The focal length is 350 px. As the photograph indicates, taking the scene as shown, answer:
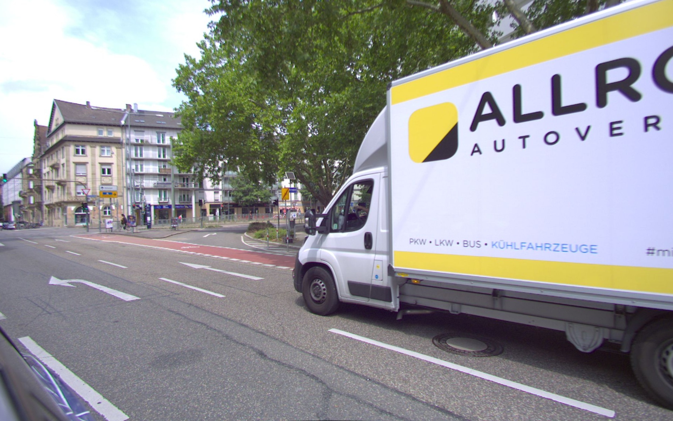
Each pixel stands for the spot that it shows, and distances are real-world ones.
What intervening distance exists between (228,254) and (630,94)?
43.8ft

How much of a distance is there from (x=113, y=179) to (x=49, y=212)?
22.7 meters

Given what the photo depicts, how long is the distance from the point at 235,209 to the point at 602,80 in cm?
7892

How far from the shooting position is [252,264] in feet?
36.0

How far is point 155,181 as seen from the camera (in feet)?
224

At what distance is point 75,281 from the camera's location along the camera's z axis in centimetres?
826

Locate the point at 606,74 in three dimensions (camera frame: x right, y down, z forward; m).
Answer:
(2.16, -1.02, 2.74)

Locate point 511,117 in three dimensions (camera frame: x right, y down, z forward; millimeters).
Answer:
(1674, -829, 3246)

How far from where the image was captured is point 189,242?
2090 centimetres

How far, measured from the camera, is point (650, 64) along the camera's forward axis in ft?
8.50

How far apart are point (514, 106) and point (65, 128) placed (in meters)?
79.1

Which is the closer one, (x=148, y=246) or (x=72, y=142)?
(x=148, y=246)

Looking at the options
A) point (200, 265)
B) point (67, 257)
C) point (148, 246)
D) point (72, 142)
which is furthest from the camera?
point (72, 142)

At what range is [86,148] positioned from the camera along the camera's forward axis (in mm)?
63811

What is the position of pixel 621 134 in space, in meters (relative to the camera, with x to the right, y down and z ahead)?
(2.23, -0.55, 2.69)

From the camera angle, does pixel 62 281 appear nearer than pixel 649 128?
No

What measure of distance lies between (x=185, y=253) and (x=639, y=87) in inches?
584

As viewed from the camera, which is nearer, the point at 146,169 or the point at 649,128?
the point at 649,128

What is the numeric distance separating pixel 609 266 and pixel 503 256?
0.78 meters

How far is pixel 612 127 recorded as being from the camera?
2.74 meters

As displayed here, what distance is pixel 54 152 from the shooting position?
69150 millimetres

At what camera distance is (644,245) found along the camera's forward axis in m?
2.59

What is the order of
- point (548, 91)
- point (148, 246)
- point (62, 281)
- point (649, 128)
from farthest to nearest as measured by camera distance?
point (148, 246) → point (62, 281) → point (548, 91) → point (649, 128)
